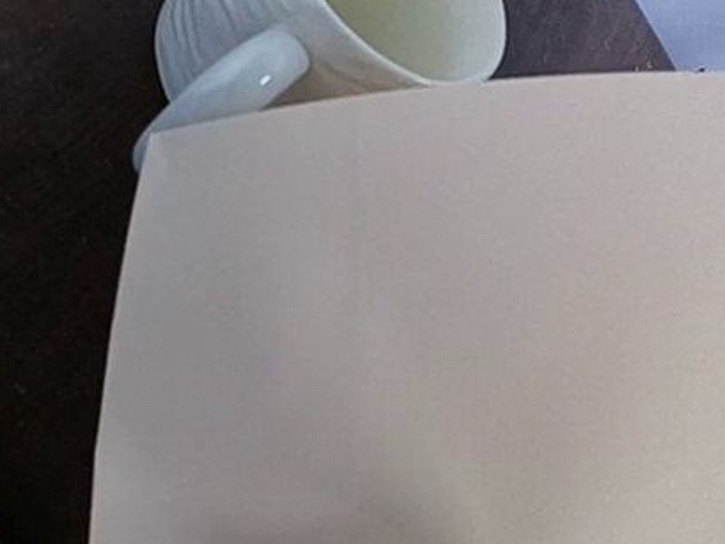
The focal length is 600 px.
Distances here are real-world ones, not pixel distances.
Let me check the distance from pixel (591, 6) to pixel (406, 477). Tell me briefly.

I'd say 455 mm.

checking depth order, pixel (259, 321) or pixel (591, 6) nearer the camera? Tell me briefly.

Pixel (259, 321) is in front.

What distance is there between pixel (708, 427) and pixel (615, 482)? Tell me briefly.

About 21 mm.

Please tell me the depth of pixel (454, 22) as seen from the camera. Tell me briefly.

It's 201 mm away.

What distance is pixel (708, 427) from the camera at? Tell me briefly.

Its depth is about 100 mm.

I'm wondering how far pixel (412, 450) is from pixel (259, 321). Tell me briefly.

Around 43 mm.

